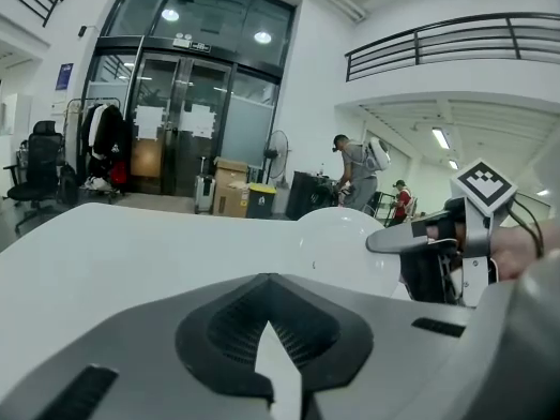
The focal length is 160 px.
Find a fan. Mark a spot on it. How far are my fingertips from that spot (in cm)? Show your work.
Where the fingertips would meet: pixel (275, 269), depth ≈ 11.0 cm
Fan: pixel (276, 152), depth ≈ 256.6 cm
Ahead = object depth - fingertip depth = 256.6 - 11.0 = 245.6 cm
Right of the fingertips ≈ 18.9 cm
Down from the fingertips ≈ -73.6 cm
Straight-line distance = √(ahead² + right² + down²) = √(245.6² + 18.9² + (-73.6)²) = 257.1 cm
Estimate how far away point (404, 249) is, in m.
0.140
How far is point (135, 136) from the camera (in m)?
2.197
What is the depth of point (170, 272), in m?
0.279
